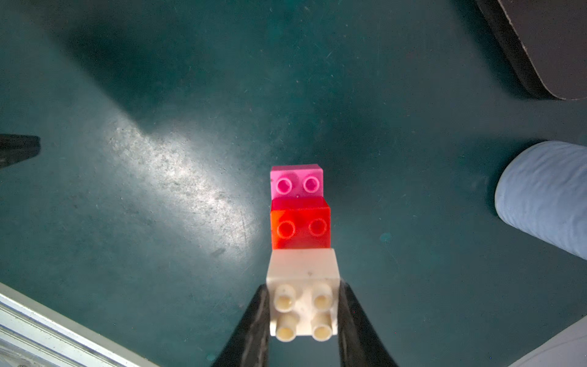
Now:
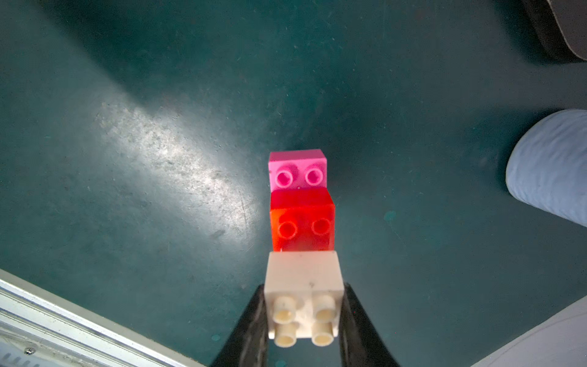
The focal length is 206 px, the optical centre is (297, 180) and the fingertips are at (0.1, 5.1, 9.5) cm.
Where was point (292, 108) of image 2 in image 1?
[293, 136]
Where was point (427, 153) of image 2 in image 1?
[420, 179]
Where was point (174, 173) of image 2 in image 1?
[180, 193]
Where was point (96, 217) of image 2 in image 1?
[101, 234]
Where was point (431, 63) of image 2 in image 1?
[422, 98]
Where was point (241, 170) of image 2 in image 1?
[244, 191]
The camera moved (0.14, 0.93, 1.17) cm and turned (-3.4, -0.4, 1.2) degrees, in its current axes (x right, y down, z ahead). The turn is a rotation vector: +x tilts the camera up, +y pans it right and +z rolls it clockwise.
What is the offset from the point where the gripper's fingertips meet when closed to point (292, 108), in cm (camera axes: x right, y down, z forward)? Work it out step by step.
Same point in image 1: (293, 136)
Lens distortion: small, but non-square pixels can throw off triangulation
Depth by eye ≈ 19.7 cm
Right of the camera ≈ -0.5 cm
Down from the camera ≈ -6.4 cm
From the fingertips = (right, down, depth) - fingertips = (-0.5, -6.4, 19.7) - (0.1, 5.1, 9.5) = (-0.6, -11.5, 10.2) cm
Between the fingers? no
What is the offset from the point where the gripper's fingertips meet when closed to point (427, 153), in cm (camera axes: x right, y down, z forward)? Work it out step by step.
Same point in image 1: (420, 179)
Lens distortion: small, but non-square pixels can throw off triangulation
Depth by eye ≈ 22.6 cm
Right of the camera ≈ 14.3 cm
Down from the camera ≈ -2.7 cm
From the fingertips = (right, down, depth) - fingertips = (14.3, -2.7, 22.6) - (0.1, 5.1, 9.5) = (14.2, -7.8, 13.1) cm
Between the fingers? no
